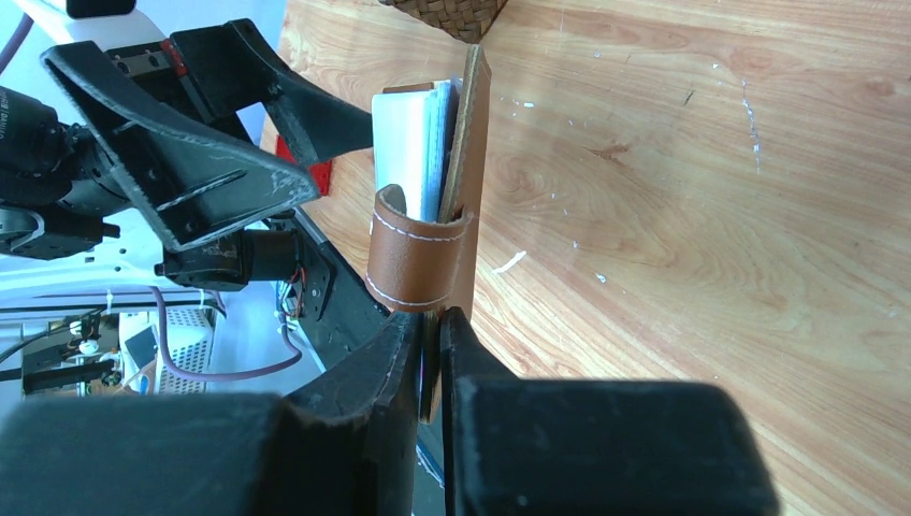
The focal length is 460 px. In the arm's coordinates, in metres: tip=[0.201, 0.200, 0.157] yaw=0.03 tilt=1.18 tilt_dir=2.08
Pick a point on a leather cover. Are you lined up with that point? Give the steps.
Leather cover: at (422, 260)
Spot straight below the gripper: (644, 302)
Offset right in the image ≈ 0.028 m (as if seen from straight overhead; perspective puts the point's pixel left of the landing spot)
Offset up in the image ≈ 0.014 m
Image right, in the arm's axes = (cos(yaw), sin(yaw)) = (cos(0.03), sin(0.03)) = (1.000, 0.030)
Image up, in the arm's axes = (-sin(yaw), cos(yaw)) = (-0.030, 1.000)
Move = offset right × image right + offset up × image up = 0.028 × (1.000, 0.030) + 0.014 × (-0.030, 1.000) = (0.028, 0.015) m
Target = tip + move = (0.201, 0.200) + (0.028, 0.015) = (0.229, 0.215) m
Distance to move = √(0.028² + 0.015²) = 0.032 m
Lined up (within 0.02 m)? 0.032 ≥ 0.02, so no
